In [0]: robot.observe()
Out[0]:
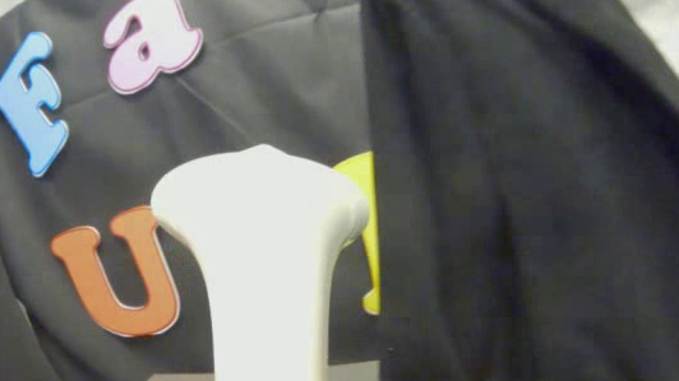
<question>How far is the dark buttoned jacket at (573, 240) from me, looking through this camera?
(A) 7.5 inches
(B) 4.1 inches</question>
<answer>A</answer>
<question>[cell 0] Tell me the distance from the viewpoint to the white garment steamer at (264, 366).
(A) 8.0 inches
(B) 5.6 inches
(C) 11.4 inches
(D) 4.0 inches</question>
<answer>D</answer>
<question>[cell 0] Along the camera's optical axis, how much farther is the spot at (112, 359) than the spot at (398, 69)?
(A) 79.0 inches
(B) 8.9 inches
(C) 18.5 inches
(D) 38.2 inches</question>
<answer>C</answer>
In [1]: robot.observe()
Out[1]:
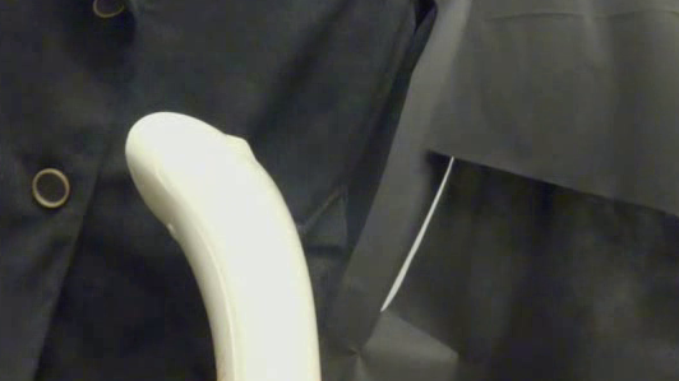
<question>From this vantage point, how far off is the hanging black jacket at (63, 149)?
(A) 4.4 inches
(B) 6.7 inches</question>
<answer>B</answer>
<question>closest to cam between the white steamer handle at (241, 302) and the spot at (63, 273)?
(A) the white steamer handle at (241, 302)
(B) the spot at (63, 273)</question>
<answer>A</answer>
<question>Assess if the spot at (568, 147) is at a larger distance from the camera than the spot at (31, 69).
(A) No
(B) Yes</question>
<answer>B</answer>
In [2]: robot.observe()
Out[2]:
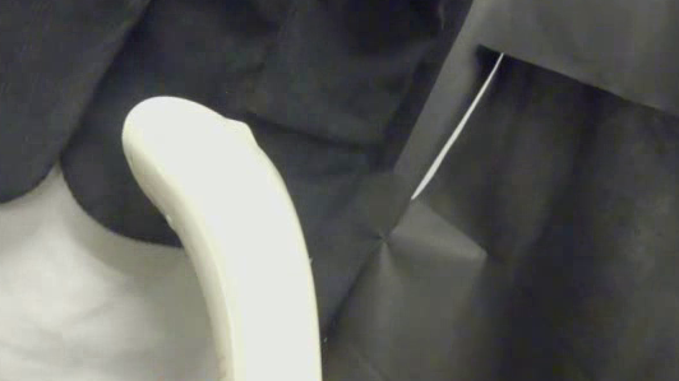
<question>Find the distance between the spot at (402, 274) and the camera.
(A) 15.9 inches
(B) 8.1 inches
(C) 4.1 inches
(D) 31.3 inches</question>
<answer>D</answer>
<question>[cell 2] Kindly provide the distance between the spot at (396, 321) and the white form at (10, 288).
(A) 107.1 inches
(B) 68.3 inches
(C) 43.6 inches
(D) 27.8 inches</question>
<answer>D</answer>
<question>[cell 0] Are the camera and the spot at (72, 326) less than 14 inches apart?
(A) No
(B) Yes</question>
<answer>A</answer>
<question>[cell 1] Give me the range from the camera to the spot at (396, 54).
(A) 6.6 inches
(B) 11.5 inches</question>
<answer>B</answer>
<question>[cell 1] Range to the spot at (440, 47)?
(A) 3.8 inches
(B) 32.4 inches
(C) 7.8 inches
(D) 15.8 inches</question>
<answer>B</answer>
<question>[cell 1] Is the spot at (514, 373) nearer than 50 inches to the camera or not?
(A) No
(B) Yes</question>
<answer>B</answer>
